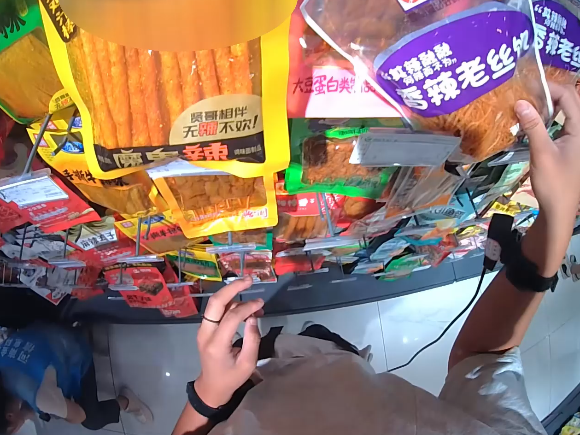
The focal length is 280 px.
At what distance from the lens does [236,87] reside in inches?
5.88

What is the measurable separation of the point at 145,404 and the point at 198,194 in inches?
57.21

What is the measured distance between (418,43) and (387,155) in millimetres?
101

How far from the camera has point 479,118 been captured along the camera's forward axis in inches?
7.55

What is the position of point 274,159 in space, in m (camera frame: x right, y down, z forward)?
(-0.011, -0.040, 0.194)

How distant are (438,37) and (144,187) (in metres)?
0.395

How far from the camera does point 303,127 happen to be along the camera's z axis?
1.052 feet

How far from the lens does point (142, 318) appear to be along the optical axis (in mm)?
1357

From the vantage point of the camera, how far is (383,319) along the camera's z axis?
4.957 feet

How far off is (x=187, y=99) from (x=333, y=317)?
1.538 meters

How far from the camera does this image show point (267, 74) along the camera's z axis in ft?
0.491

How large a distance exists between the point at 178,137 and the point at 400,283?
135.8cm

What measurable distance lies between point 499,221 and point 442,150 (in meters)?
0.130

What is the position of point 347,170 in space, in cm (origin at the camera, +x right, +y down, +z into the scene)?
(8.6, -7.0, 41.5)

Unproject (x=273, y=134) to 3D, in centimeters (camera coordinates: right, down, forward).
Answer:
(-1.1, -5.5, 18.1)

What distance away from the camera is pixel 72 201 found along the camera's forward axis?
0.387 metres

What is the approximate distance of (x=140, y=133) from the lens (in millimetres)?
158

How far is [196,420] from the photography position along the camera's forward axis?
299 millimetres
